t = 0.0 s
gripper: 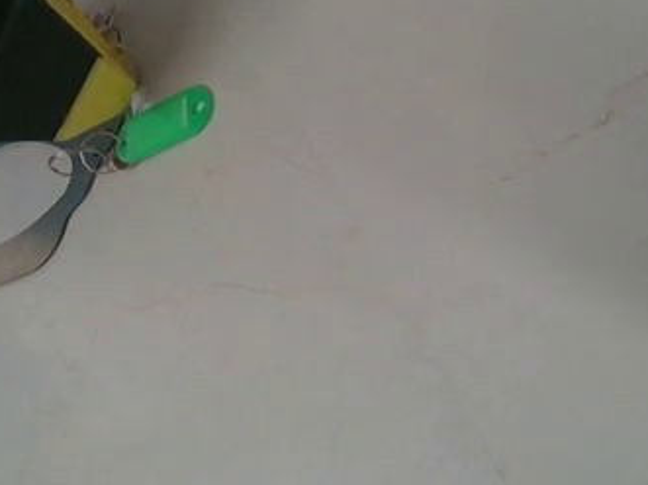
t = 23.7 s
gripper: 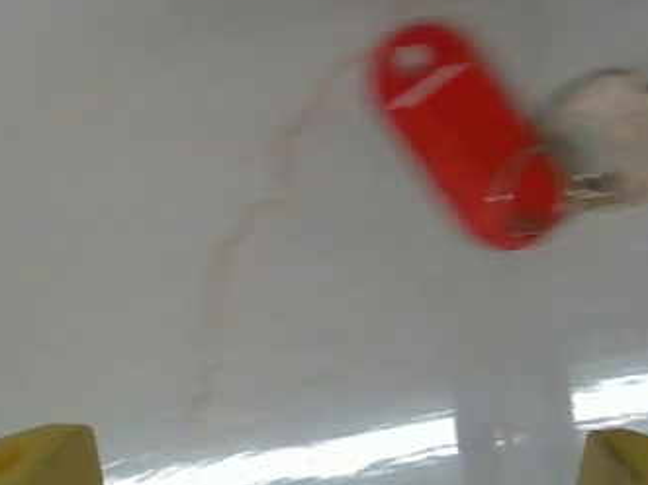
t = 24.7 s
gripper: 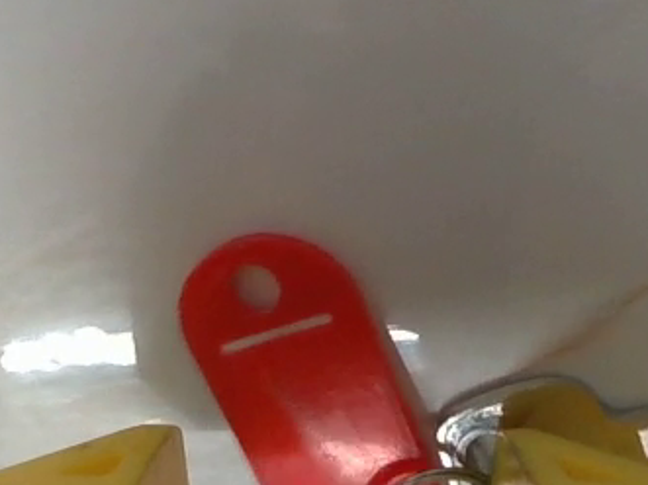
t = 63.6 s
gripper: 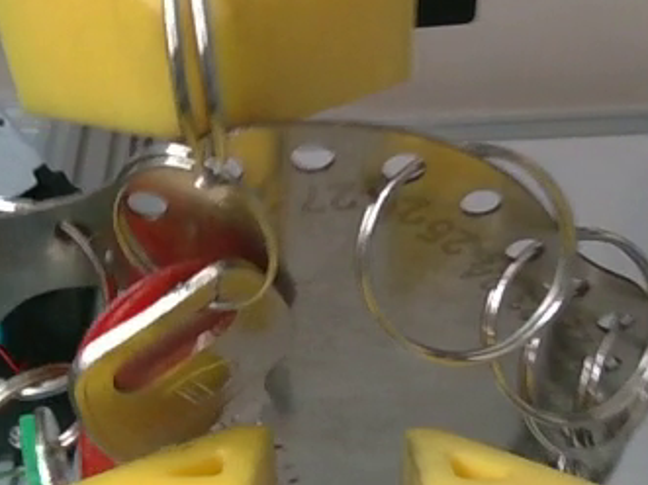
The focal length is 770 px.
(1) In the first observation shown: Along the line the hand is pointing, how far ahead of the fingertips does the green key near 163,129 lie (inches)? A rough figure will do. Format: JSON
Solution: {"result_in": 8}
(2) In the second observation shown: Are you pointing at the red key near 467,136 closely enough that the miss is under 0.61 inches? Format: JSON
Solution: {"result": false}
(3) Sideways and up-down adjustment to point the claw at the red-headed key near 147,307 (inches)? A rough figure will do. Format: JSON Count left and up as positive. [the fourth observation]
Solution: {"left_in": 1, "up_in": 1}
